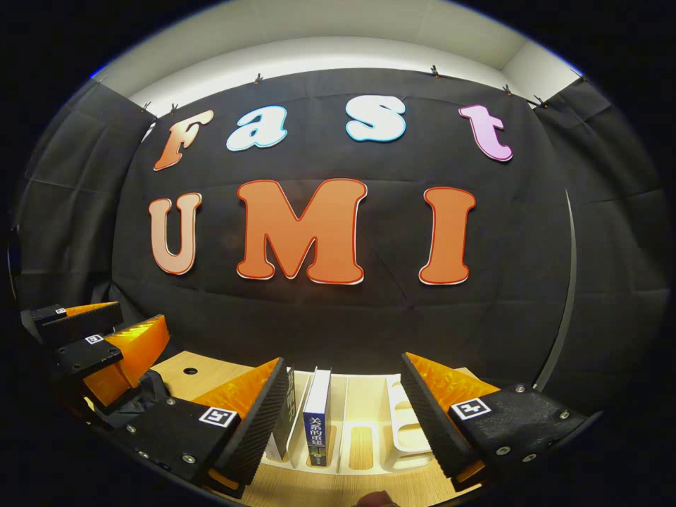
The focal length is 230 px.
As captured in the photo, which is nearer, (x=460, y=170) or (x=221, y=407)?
(x=221, y=407)

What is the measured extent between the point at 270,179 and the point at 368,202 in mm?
269

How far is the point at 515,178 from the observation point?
1.643 ft

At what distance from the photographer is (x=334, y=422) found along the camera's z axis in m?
0.345

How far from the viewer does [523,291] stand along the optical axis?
0.518 metres

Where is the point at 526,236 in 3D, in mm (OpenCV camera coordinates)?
(575, -65, 508)

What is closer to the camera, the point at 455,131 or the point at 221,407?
the point at 221,407

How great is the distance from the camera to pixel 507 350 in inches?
21.12

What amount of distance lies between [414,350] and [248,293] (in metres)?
0.505

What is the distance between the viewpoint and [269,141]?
22.43 inches

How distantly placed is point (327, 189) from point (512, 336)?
0.775 m

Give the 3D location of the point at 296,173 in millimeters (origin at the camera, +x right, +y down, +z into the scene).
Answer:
(-109, -238, 549)

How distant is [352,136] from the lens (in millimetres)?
539

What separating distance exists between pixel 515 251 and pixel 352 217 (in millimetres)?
498

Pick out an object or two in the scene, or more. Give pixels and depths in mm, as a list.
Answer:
- white bookshelf rack (369, 422): 341 mm
- wooden table (214, 373): 561 mm

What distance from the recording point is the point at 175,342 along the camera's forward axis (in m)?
0.660

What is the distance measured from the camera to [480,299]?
0.533 meters
